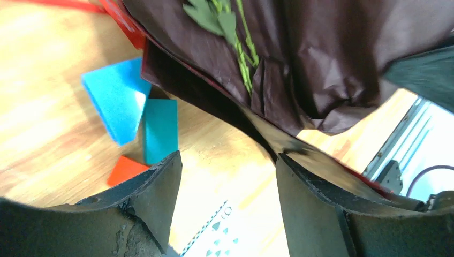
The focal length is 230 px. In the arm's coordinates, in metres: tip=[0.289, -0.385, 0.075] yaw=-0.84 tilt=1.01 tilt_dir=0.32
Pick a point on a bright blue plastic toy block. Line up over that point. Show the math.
Bright blue plastic toy block: pixel (117, 88)
Going straight down, the gripper lands at: (188, 149)
Error right in the image: about -0.061 m
Error up in the image: about 0.043 m
Image right, in the arm's axes = (cos(yaw), sin(yaw)) = (cos(-0.84), sin(-0.84)) = (0.667, -0.745)
Image up, in the arm's axes = (-sin(yaw), cos(yaw)) = (0.745, 0.667)
Move = error right * image right + error up * image up = -0.061 * (0.667, -0.745) + 0.043 * (0.745, 0.667) = (-0.009, 0.074) m
New position = tip + move = (0.289, -0.385) + (-0.009, 0.074) = (0.280, -0.311) m
Distance to move = sqrt((-0.009)^2 + 0.074^2) = 0.075 m
Lined up already (within 0.02 m)? 0.075 >= 0.02, so no
